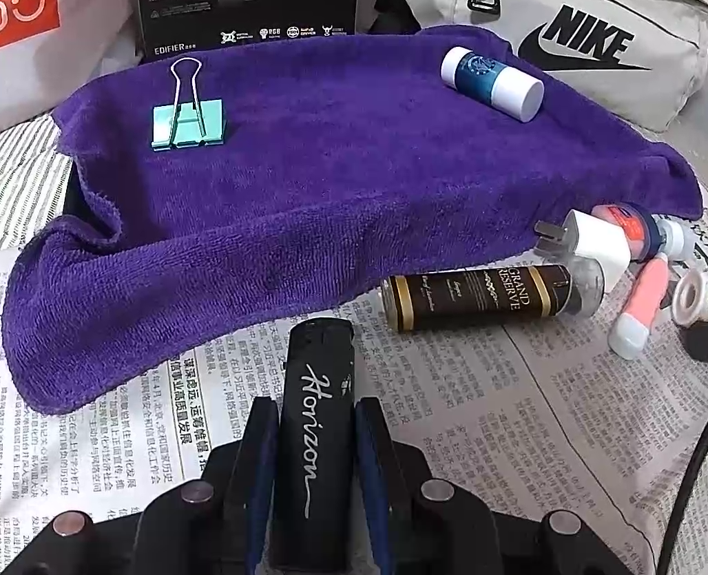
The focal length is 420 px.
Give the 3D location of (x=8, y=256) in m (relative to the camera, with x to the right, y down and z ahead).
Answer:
(-0.168, -0.017, 0.156)

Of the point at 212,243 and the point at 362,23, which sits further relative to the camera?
the point at 362,23

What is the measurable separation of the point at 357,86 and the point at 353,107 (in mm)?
38

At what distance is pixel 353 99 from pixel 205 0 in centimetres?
19.0

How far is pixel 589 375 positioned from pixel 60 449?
19.1cm

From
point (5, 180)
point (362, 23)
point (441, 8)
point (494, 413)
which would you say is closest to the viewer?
point (494, 413)

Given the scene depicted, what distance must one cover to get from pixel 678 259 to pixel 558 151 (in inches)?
4.32

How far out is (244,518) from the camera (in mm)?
68

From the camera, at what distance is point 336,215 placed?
0.134m

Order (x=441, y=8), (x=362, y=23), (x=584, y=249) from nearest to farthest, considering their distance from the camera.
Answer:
1. (x=584, y=249)
2. (x=441, y=8)
3. (x=362, y=23)

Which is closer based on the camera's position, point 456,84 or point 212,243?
point 212,243

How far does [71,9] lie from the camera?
0.216 metres

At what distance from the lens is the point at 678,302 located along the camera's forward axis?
0.177m

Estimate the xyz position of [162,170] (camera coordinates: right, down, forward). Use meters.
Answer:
(-0.099, -0.063, 0.201)

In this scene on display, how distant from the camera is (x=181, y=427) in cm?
11.8

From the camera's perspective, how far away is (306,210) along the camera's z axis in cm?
13.3

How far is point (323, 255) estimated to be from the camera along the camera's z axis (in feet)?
0.456

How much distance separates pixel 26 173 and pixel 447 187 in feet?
0.847

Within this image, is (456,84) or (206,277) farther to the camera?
(456,84)

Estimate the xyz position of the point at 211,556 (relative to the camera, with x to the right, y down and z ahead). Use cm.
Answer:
(-2.4, 4.8, 6.1)

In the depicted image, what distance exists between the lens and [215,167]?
0.205 meters

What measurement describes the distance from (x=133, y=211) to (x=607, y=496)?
0.714ft

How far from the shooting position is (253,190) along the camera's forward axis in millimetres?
193
